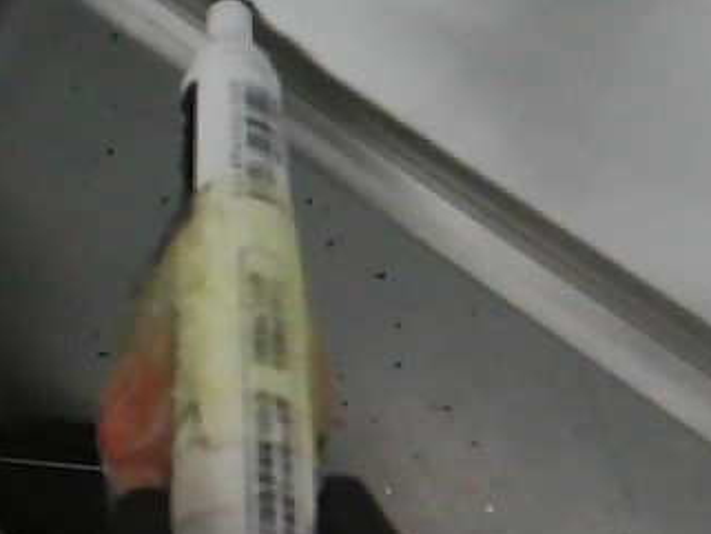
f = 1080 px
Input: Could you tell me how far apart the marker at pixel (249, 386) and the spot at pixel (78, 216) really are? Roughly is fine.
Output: 98 cm
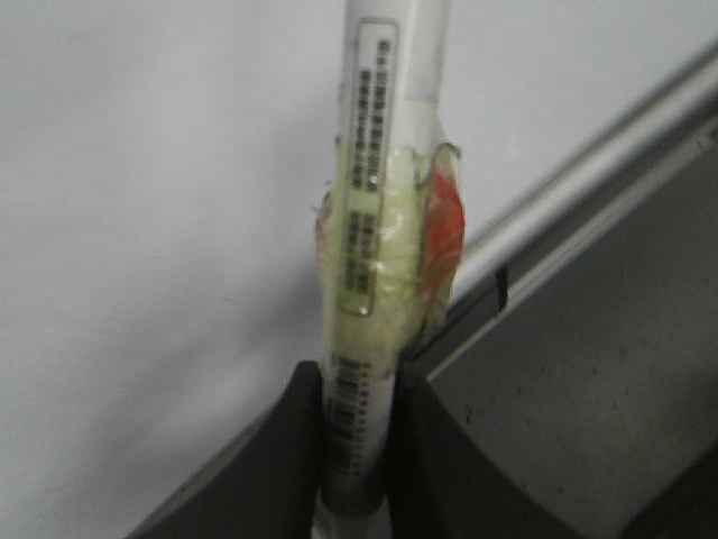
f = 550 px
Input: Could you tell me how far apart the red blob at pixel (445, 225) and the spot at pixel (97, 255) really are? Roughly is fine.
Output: 10 cm
